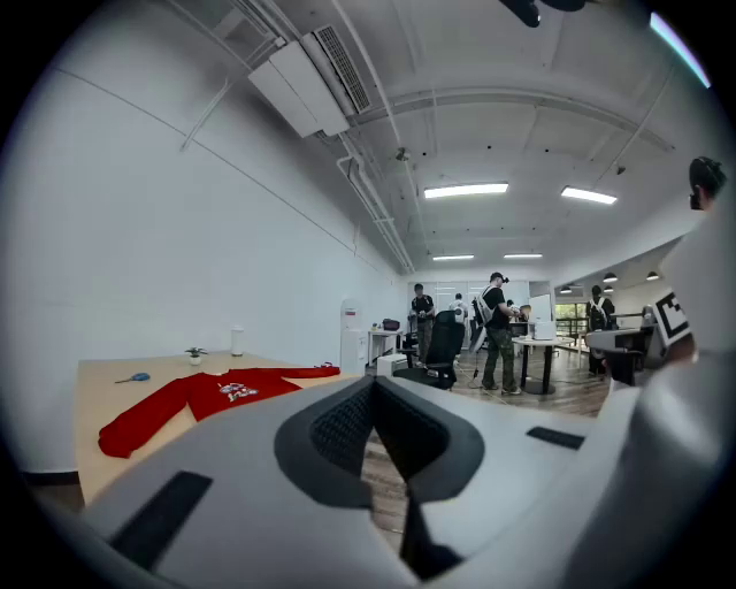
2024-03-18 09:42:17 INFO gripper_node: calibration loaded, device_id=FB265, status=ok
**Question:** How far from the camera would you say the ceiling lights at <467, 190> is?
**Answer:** 2.04 m

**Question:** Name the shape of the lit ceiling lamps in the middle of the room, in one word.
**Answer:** Rectangular

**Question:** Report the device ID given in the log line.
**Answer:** FB265

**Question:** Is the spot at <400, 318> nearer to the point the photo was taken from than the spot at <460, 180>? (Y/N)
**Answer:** N

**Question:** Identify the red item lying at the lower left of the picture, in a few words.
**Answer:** A red long-sleeved top

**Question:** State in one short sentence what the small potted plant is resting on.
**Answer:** The small potted plant is on the light wooden table.

